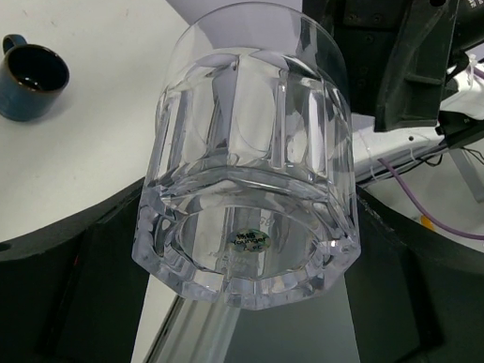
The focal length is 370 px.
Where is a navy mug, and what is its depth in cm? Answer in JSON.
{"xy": [31, 100], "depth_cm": 39.9}
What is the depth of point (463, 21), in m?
0.257
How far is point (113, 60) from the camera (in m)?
0.586
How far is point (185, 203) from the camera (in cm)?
9.4
